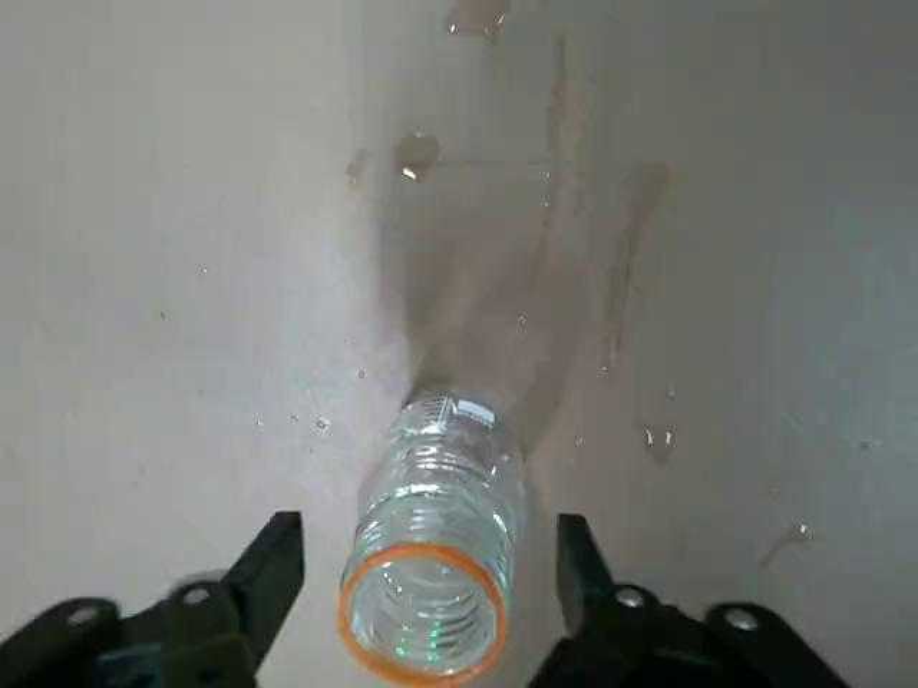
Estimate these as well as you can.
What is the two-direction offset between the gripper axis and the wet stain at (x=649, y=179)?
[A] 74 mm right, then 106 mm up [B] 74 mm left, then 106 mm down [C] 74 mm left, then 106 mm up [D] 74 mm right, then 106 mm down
A
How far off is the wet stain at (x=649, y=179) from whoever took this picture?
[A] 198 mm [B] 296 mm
A
